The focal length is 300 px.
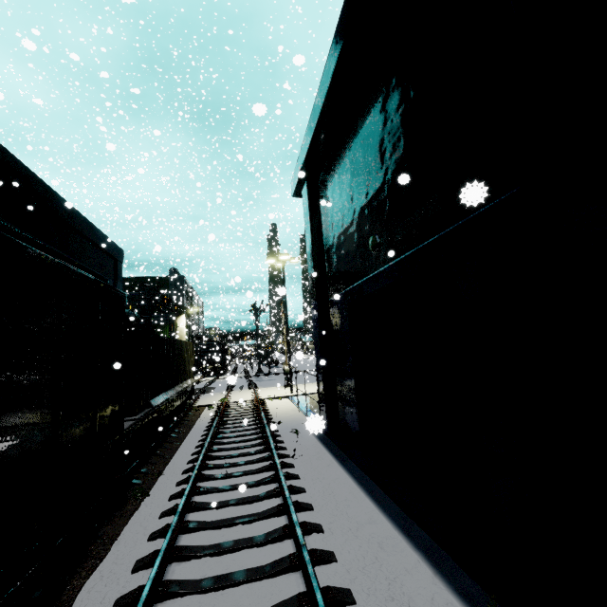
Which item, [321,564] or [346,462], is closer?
[321,564]

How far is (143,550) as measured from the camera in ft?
16.9

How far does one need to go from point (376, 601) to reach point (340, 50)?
10153mm

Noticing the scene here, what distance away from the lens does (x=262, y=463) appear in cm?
870

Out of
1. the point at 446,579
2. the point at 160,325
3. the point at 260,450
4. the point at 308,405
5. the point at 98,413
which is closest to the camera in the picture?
the point at 446,579

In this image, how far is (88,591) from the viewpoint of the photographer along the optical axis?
4438 millimetres

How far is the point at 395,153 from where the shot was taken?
21.3ft

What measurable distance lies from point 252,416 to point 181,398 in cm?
438

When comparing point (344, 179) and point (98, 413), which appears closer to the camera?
point (98, 413)

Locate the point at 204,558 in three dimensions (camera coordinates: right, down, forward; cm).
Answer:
(-157, 404, 482)

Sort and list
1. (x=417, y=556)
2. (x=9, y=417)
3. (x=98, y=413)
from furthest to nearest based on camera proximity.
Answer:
(x=98, y=413) → (x=417, y=556) → (x=9, y=417)

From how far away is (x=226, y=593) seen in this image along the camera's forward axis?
408 centimetres

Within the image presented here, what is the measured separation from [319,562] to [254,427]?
860 centimetres

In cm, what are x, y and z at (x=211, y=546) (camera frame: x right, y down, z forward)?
(-152, 401, 500)

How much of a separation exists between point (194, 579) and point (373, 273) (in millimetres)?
6780

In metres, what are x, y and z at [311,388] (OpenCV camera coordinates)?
(0.62, 6.51, 23.27)

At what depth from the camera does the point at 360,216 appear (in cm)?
845

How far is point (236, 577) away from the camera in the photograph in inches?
169

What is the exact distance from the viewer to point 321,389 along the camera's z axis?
11500 millimetres

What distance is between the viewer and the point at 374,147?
7.48 meters

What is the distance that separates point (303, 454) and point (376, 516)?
3.86 m

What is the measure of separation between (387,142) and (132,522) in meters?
9.78

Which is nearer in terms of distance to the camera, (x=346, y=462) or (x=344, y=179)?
(x=346, y=462)
